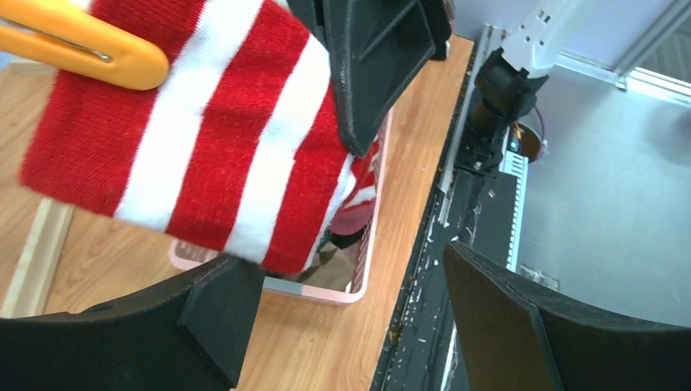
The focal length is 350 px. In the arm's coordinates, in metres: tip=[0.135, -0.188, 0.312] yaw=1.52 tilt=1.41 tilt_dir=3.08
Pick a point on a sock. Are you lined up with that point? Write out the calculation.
Sock: at (207, 158)
Where the gripper would land, going straight down: (328, 348)
Error right in the image ~ -0.047 m
Error up in the image ~ 0.004 m
Image right, in the arm's axes = (cos(yaw), sin(yaw)) = (cos(1.52), sin(1.52)) = (0.051, 0.999)
Image up, in the arm's axes = (-sin(yaw), cos(yaw)) = (-0.999, 0.051)
Move = error right * image right + error up * image up = -0.047 * (0.051, 0.999) + 0.004 * (-0.999, 0.051) = (-0.006, -0.047) m
New position = tip + move = (0.135, -0.188) + (-0.006, -0.047) = (0.129, -0.235) m
Length of the move = sqrt((-0.006)**2 + (-0.047)**2) = 0.047 m
Lined up (within 0.02 m)? 0.047 >= 0.02, so no
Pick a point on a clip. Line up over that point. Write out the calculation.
Clip: at (65, 40)
Where the gripper would land, going straight down: (328, 348)
Error right in the image ~ -0.073 m
Error up in the image ~ 0.011 m
Image right, in the arm's axes = (cos(yaw), sin(yaw)) = (cos(1.52), sin(1.52)) = (0.051, 0.999)
Image up, in the arm's axes = (-sin(yaw), cos(yaw)) = (-0.999, 0.051)
Move = error right * image right + error up * image up = -0.073 * (0.051, 0.999) + 0.011 * (-0.999, 0.051) = (-0.015, -0.072) m
New position = tip + move = (0.135, -0.188) + (-0.015, -0.072) = (0.120, -0.260) m
Length of the move = sqrt((-0.015)**2 + (-0.072)**2) = 0.074 m
Lined up already (within 0.02 m)? 0.074 >= 0.02, so no
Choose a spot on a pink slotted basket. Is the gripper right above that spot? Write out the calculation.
Pink slotted basket: at (188, 256)
Where the gripper would land, going straight down: (328, 348)
Error right in the image ~ -0.160 m
Error up in the image ~ 0.081 m
Image right, in the arm's axes = (cos(yaw), sin(yaw)) = (cos(1.52), sin(1.52)) = (0.051, 0.999)
Image up, in the arm's axes = (-sin(yaw), cos(yaw)) = (-0.999, 0.051)
Move = error right * image right + error up * image up = -0.160 * (0.051, 0.999) + 0.081 * (-0.999, 0.051) = (-0.089, -0.156) m
New position = tip + move = (0.135, -0.188) + (-0.089, -0.156) = (0.046, -0.344) m
Length of the move = sqrt((-0.089)**2 + (-0.156)**2) = 0.180 m
Lined up (within 0.02 m)? 0.180 >= 0.02, so no
